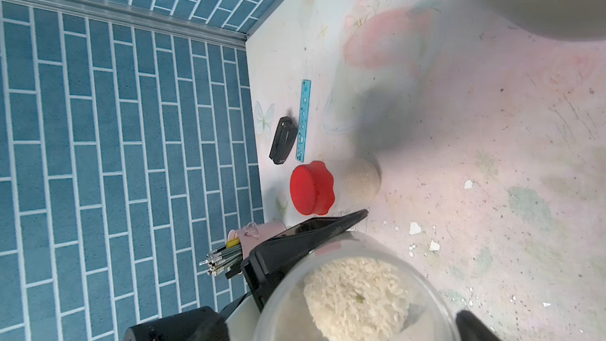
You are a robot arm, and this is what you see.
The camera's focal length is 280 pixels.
Along the approach direction, how far is the red cap @ 311,188 past the fingertips? Answer: ~247 millimetres.
I'm aiming for the red cap @ 311,188: left or right from here? Answer: Left.
